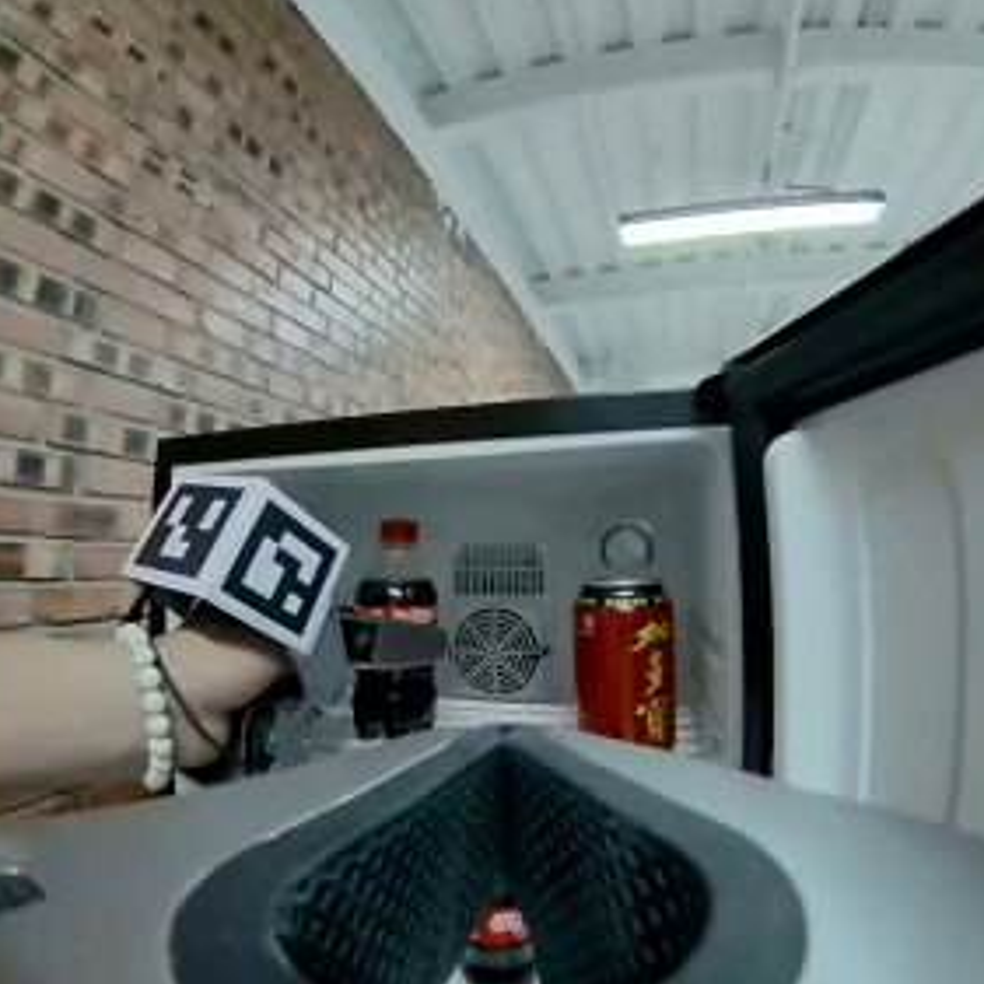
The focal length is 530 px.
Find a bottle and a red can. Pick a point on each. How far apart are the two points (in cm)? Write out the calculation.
Bottle: at (393, 702), depth ~ 35.2 cm
Red can: at (628, 656), depth ~ 30.7 cm
Gap across the image ~ 16.3 cm
Depth gap = 35.2 - 30.7 = 4.5 cm
Distance = sqrt(gap across the image**2 + depth gap**2) = sqrt(16.3**2 + 4.5**2) = 16.9 cm
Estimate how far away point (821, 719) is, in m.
0.161
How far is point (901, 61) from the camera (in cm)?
129.7
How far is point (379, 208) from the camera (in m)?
1.368
